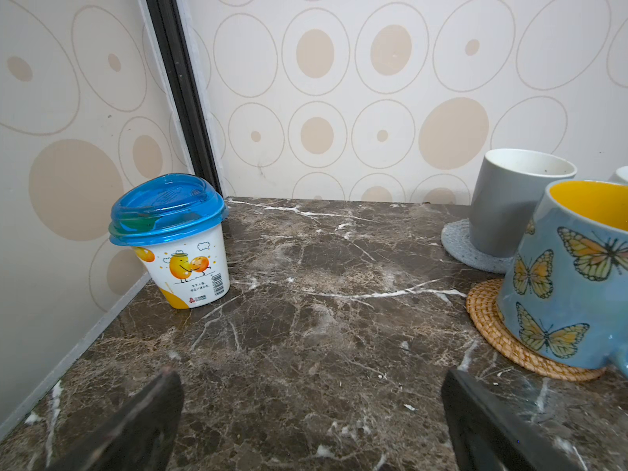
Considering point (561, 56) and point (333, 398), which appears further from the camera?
point (561, 56)

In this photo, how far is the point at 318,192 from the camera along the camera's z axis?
51.2cm

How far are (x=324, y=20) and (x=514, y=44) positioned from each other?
267mm

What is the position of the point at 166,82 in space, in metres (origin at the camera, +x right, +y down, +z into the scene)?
(-0.233, -0.227, 0.418)

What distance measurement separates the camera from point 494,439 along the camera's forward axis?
0.239 ft

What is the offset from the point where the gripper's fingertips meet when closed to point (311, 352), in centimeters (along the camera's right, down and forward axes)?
(-0.1, 4.6, 14.1)

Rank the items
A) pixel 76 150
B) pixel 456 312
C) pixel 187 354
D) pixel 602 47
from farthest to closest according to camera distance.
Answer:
pixel 602 47
pixel 76 150
pixel 456 312
pixel 187 354

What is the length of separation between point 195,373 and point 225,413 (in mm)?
46

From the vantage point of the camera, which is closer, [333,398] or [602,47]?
[333,398]

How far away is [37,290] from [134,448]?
296 millimetres

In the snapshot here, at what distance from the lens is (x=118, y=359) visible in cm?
23.7

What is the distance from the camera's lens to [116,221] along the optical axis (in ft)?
0.725

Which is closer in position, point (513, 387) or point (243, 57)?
point (513, 387)

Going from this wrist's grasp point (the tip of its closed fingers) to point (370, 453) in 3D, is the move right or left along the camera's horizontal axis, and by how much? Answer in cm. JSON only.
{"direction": "right", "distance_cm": 3.8}

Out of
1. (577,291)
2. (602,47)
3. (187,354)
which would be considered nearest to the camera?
(577,291)

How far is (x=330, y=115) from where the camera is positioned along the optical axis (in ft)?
1.455

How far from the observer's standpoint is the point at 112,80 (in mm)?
329

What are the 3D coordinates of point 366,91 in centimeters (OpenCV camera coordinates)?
(8.3, -21.3, 41.9)

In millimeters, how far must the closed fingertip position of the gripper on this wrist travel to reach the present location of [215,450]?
138

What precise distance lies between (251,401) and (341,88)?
0.412m

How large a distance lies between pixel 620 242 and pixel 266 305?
27.0 centimetres

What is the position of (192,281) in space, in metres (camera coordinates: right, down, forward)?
(-0.119, 0.042, 0.259)

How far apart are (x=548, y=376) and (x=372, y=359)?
136mm

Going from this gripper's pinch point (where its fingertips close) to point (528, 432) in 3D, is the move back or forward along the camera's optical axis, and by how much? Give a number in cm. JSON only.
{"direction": "back", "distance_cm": 2.7}

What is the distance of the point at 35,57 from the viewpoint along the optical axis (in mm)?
250

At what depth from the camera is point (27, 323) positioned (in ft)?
0.815

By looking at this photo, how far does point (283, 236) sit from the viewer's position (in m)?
0.383
